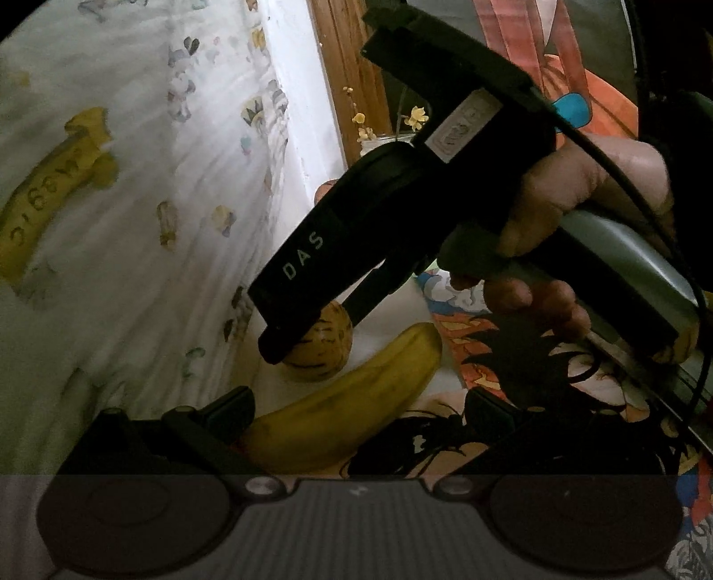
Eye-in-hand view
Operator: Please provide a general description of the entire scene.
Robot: A gripper at the bottom of the view faces a long, curved fruit, with a rounded object behind it. A person's hand reaches in from the right, holding a device with a cable. Printed fabric hangs on the left, and colourful cartoon-like artwork appears on the right.
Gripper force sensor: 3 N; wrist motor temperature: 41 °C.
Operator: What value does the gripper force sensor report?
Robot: It reports 3 N.
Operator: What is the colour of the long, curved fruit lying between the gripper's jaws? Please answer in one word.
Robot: Yellow
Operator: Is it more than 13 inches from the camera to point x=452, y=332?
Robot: No.
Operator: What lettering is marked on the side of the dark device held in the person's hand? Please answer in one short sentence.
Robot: The device is marked with the letters "DAS".
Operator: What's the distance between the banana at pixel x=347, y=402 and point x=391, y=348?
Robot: 1.6 inches.
